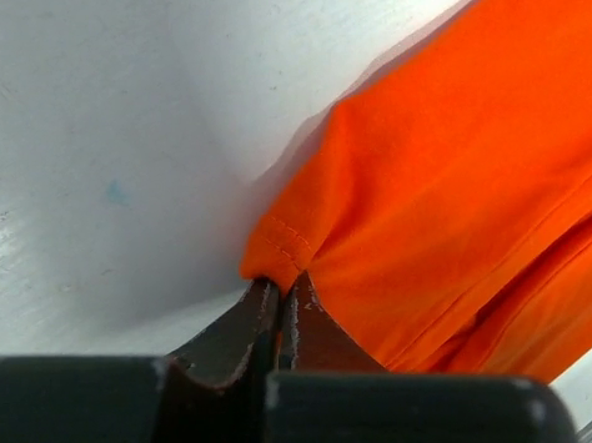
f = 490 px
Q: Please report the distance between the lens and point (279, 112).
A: 12.9 cm
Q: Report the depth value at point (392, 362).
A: 18.6 cm
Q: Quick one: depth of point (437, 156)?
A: 15.2 cm
